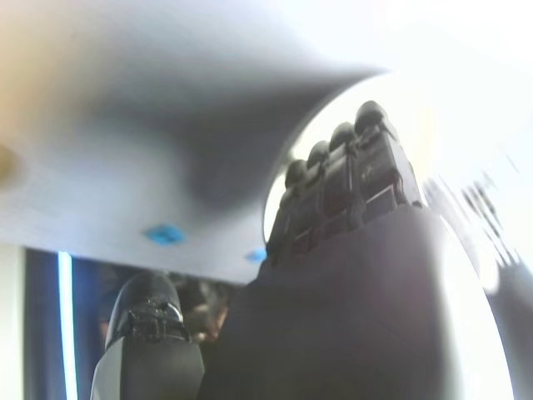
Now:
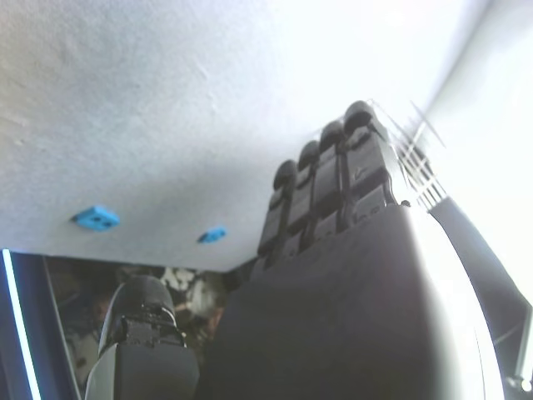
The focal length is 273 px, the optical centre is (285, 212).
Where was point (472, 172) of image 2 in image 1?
out of view
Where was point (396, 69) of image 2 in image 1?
[492, 118]
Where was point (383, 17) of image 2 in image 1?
[501, 69]
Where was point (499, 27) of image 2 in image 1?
out of view
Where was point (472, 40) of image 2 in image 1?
out of view
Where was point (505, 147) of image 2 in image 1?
out of view
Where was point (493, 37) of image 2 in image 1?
out of view
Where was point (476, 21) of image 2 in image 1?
out of view
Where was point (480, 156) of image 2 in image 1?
out of view
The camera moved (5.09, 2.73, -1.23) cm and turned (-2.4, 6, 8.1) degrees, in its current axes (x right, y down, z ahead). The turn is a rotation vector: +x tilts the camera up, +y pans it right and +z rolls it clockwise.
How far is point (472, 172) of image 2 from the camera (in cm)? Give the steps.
Same point in image 1: out of view, so can't triangulate
Depth by eye ≈ 53.2 cm
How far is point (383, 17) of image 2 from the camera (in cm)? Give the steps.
Same point in image 1: (501, 69)
Lens distortion: small
Without the rotation = (501, 69) rotated by (2.4, -6, -8.1) degrees = (441, 39)
Shift in x = 441 − 383 = 58 px
Pixels from centre = 441 − 285 = 156 px
Depth = (focal length × move right − pixels from centre × move ahead) ÷ shift = (273 × 5.09 − 156 × (-1.23)) ÷ 58 = (1389.57 − (-191.88)) ÷ 58 = 1581.45 ÷ 58 = 27.3 cm
